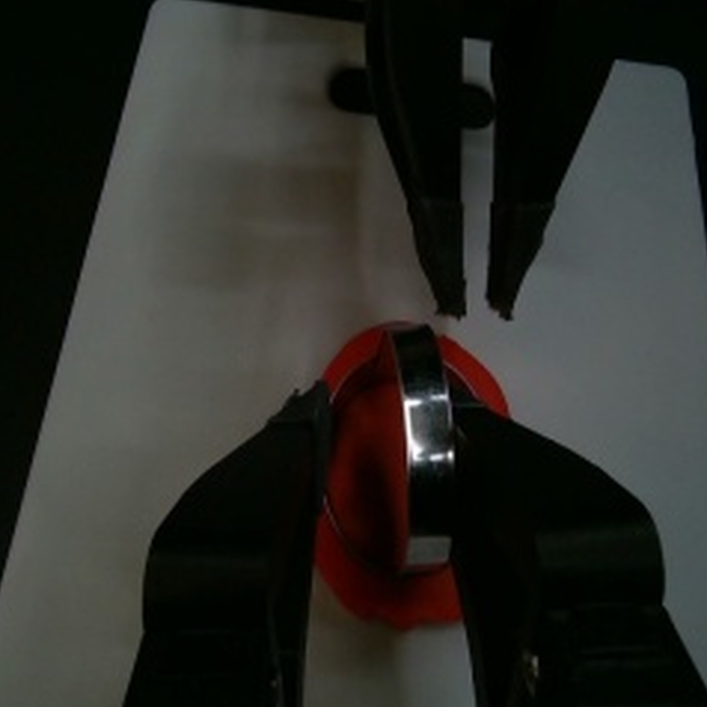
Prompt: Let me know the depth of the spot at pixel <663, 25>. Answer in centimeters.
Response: 24.6 cm.

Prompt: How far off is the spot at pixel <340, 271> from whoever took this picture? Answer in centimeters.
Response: 20.4 cm.

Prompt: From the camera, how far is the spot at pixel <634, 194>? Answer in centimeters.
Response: 21.9 cm.

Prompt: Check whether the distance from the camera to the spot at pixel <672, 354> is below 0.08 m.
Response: No.

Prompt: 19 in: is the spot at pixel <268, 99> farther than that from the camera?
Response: No.

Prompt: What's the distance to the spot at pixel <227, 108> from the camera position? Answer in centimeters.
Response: 22.3 cm.

